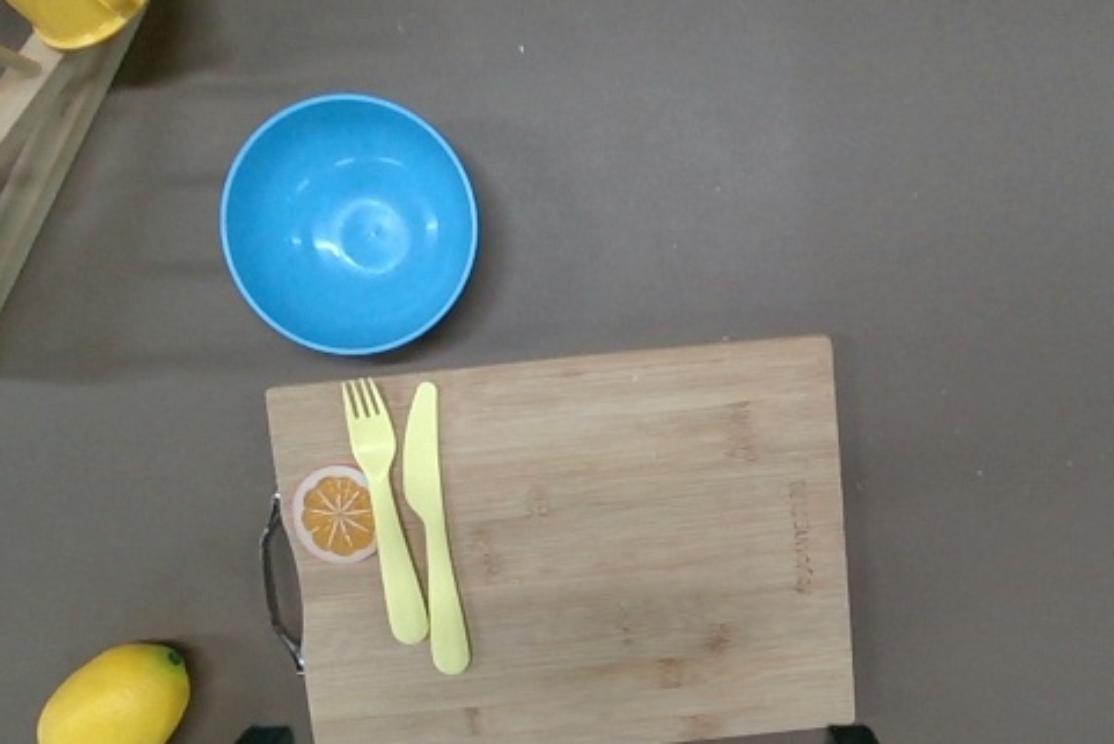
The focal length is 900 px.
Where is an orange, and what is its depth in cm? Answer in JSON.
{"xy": [330, 511], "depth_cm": 52.2}
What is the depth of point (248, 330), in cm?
52.5
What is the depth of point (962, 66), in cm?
51.6
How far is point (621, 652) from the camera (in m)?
0.537
